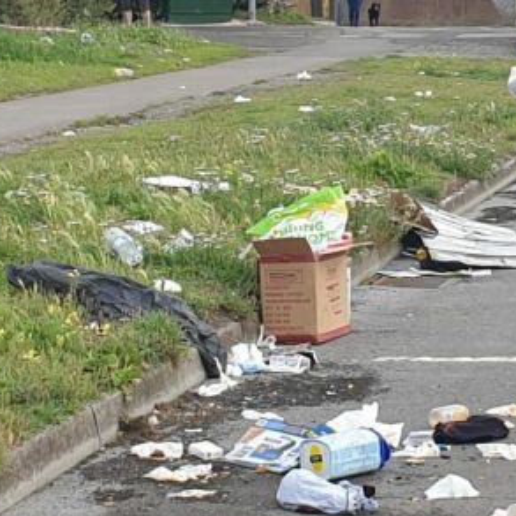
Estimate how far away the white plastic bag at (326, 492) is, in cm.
674.2
